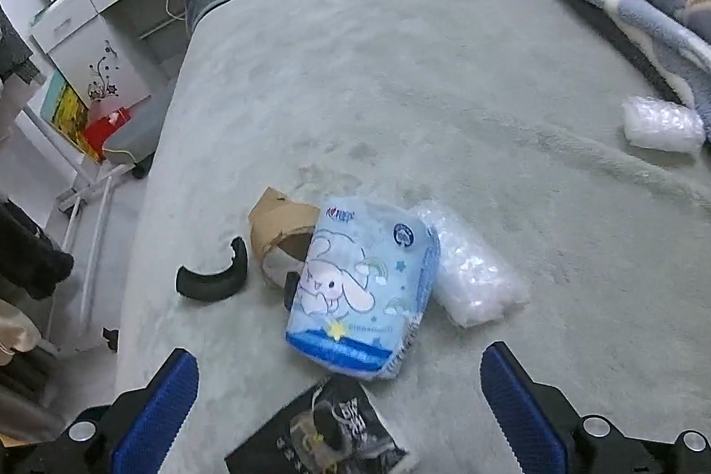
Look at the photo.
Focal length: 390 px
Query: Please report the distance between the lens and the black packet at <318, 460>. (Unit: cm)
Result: 14.0cm.
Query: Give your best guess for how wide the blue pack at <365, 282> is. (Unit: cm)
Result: 6.0cm.
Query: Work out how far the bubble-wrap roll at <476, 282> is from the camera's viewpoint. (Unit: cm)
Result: 16.4cm.
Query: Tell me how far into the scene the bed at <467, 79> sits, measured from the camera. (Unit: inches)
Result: 11.5in.
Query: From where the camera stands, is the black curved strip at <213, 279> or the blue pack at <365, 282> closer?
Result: The blue pack.
